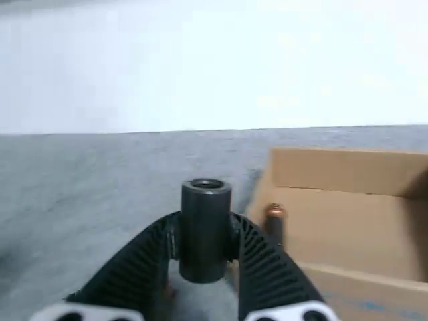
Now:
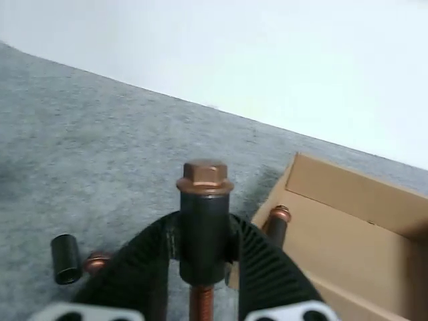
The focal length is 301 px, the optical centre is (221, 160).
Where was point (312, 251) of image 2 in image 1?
[313, 237]
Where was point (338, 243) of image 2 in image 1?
[336, 222]
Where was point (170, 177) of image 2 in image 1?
[164, 208]
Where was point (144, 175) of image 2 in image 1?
[139, 214]
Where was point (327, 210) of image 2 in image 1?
[319, 193]
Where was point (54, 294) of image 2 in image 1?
out of view
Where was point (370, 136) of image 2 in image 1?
[344, 110]
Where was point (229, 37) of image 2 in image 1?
[184, 61]
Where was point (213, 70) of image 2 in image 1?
[180, 96]
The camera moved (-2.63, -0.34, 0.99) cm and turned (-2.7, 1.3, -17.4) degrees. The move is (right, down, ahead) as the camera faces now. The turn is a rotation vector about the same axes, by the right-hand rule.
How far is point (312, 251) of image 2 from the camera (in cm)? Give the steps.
Same point in image 1: (313, 237)
Lens distortion: small
Corrected for the turn = (313, 237) rotated by (2.7, -1.3, 17.4) degrees = (280, 244)
Shift in x = 280 - 312 = -32 px
Pixels from centre = 280 - 221 = 59 px
Depth = (focal length · move right - pixels from centre · move ahead) / shift = (301 · (-2.63) - 59 · 0.99) / (-32) = (-791.63 - 58.41) / (-32) = -850.04 / (-32) = 26.6 cm
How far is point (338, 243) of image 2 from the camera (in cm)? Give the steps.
Same point in image 1: (336, 222)
Lens distortion: small
Corrected for the turn = (336, 222) rotated by (2.7, -1.3, 17.4) degrees = (306, 237)
Shift in x = 306 - 338 = -32 px
Pixels from centre = 306 - 221 = 85 px
Depth = (focal length · move right - pixels from centre · move ahead) / shift = (301 · (-2.63) - 85 · 0.99) / (-32) = (-791.63 - 84.15) / (-32) = -875.78 / (-32) = 27.4 cm
